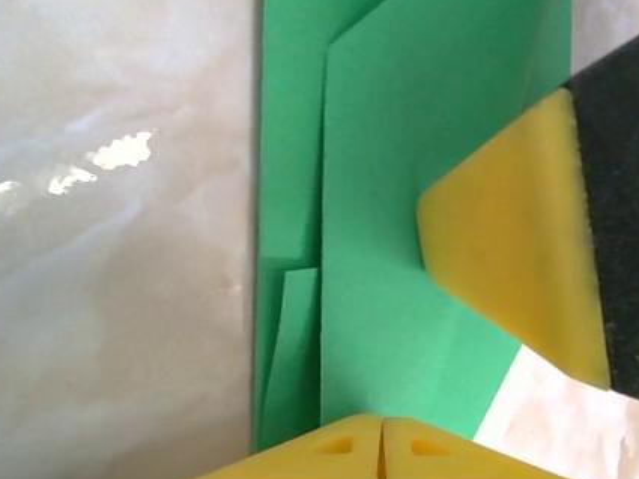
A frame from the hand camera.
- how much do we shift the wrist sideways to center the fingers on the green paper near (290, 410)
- Close to 1.5 cm left.
